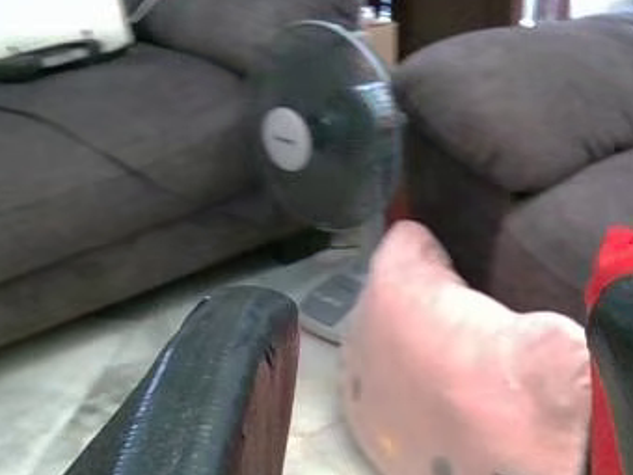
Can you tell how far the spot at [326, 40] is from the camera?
46.5 in.
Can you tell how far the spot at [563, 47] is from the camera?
40.8 in.
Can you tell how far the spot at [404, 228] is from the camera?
43.4 in.
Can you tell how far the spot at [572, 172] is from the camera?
37.7 in.
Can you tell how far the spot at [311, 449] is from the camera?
45.5 in.
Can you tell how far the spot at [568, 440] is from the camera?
34.4 in.
